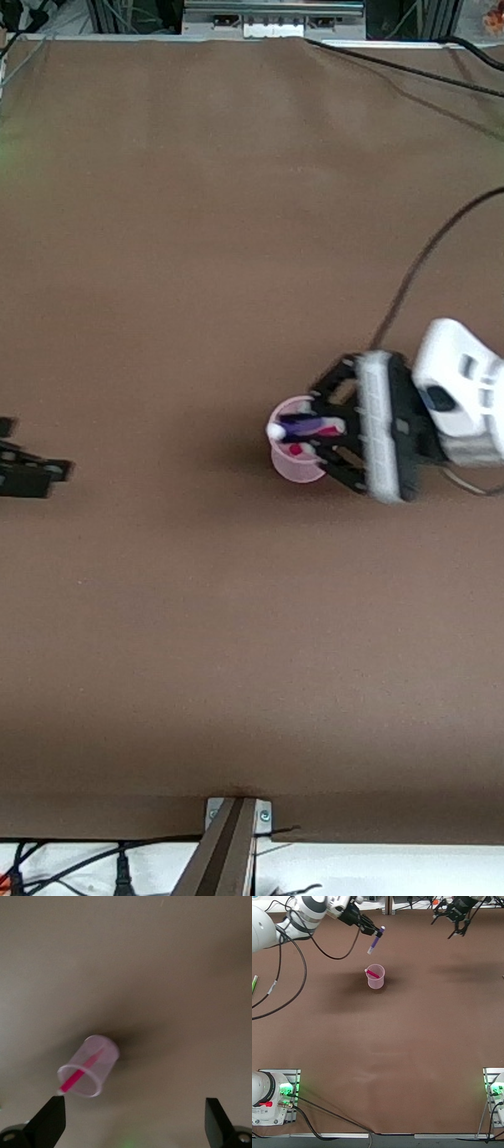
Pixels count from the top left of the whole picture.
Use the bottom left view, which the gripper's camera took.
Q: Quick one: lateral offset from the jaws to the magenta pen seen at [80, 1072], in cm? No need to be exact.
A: left 13 cm
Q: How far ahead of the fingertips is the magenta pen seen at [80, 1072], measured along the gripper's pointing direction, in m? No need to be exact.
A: 0.29 m
